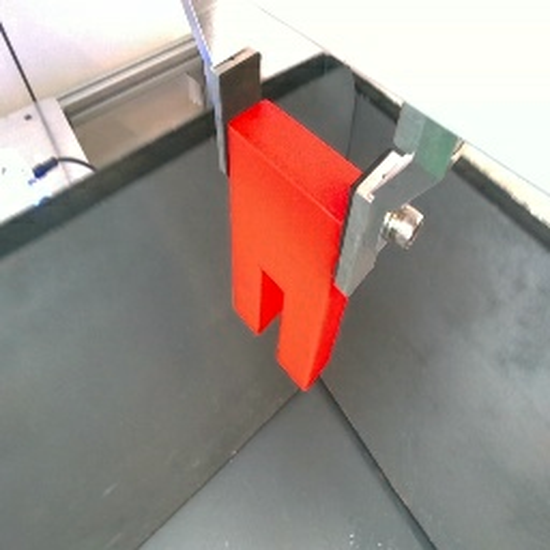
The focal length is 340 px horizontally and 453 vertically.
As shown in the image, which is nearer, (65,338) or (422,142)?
(422,142)

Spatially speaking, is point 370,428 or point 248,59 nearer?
point 248,59

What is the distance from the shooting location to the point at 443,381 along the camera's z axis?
29.4cm

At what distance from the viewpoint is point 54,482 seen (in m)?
0.257

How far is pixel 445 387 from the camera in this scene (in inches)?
11.51

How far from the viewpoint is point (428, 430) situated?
0.298 meters

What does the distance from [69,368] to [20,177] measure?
0.849 ft

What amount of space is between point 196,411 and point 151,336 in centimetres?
6.7

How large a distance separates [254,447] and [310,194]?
0.257 m

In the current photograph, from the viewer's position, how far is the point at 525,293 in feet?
0.873

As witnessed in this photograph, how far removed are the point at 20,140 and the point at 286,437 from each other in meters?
0.531

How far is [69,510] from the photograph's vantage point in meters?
0.263

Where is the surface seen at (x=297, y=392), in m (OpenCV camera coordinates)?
(0.031, 0.092, 0.360)

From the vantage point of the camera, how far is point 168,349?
0.288 meters

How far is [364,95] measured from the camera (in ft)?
1.145

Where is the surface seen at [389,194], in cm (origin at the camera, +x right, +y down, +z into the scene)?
(3.7, -1.9, 10.3)

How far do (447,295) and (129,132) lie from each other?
75.5 centimetres

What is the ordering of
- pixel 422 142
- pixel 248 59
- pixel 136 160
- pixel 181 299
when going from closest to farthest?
1. pixel 422 142
2. pixel 248 59
3. pixel 181 299
4. pixel 136 160

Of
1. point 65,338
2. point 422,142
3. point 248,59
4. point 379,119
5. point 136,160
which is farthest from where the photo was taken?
point 379,119

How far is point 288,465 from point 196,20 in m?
0.296

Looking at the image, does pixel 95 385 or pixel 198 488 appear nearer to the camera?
pixel 95 385

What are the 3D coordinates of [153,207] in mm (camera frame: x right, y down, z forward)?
(-93, -43, 273)

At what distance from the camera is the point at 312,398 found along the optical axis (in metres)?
0.358
